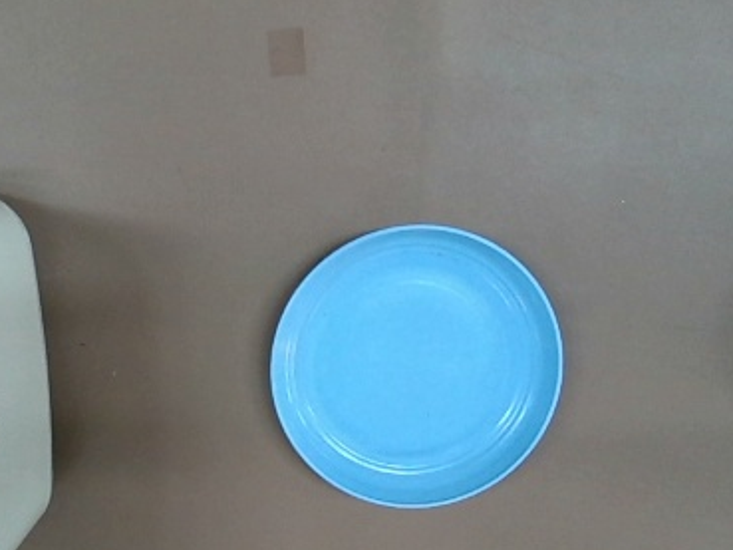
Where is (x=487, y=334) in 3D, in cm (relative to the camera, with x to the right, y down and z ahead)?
(8.2, 4.2, 54.6)

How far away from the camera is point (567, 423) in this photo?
0.57m

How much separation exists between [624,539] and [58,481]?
42.3 centimetres

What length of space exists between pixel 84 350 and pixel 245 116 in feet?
0.65

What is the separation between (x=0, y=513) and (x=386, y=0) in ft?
1.31

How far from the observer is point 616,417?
0.57 m

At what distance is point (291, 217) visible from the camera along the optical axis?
1.743ft

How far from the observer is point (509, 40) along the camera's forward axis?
0.53 meters

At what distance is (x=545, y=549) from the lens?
1.896 ft

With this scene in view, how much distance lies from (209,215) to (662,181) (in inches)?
12.12

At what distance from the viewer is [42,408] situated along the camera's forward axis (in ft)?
1.60

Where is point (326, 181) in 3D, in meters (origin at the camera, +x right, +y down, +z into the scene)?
(-0.028, -0.063, 0.531)

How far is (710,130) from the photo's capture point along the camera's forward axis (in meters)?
0.56

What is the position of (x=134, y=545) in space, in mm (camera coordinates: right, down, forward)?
(-173, 202, 545)

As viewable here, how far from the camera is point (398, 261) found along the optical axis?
0.53 metres

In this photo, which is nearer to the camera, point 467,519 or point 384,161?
point 384,161

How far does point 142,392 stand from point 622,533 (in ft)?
1.21

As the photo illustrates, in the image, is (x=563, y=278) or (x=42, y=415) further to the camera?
(x=563, y=278)

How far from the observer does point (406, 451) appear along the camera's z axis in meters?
0.55

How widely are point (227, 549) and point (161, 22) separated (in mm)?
374

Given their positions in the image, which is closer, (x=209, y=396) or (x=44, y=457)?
(x=44, y=457)
